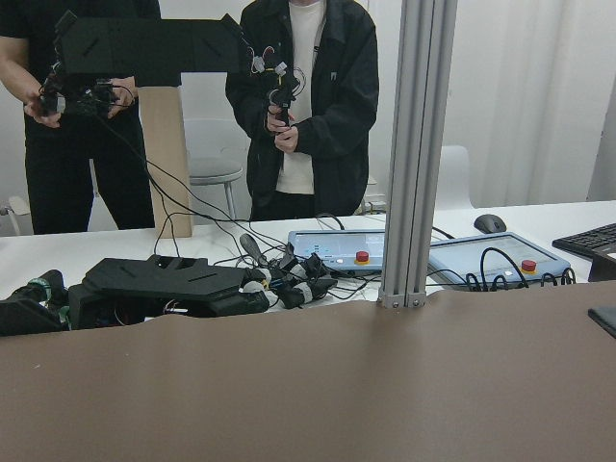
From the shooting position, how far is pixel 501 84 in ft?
8.433

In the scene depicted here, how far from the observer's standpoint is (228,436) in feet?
1.483

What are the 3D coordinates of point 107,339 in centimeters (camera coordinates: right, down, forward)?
(-27.3, 14.4, 60.7)

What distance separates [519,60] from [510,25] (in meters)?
0.201

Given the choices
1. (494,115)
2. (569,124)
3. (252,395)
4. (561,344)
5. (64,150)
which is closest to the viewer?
(252,395)

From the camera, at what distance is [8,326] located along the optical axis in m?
0.614

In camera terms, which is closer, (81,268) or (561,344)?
(561,344)

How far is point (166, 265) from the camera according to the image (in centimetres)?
77.3

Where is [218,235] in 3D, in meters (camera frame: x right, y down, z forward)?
(-0.249, 0.005, 1.244)

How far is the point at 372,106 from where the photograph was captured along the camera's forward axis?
1425 millimetres

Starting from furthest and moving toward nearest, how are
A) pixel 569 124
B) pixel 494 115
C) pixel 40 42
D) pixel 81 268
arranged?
1. pixel 494 115
2. pixel 569 124
3. pixel 40 42
4. pixel 81 268

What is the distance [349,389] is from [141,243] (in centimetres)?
84.6

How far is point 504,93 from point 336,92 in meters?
1.589

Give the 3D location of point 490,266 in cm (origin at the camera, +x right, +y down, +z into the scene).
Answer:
(40.1, 7.2, 98.7)

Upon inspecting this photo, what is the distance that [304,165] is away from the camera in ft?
4.880

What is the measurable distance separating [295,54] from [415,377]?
115.6 cm

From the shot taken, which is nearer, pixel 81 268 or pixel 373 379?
pixel 373 379

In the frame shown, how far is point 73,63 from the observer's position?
103.2cm

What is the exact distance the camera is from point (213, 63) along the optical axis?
1.082 m

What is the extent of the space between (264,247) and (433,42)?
70.2 cm

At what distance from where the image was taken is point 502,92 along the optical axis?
8.447ft

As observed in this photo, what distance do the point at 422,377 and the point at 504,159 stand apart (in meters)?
2.420

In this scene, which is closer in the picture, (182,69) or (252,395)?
(252,395)
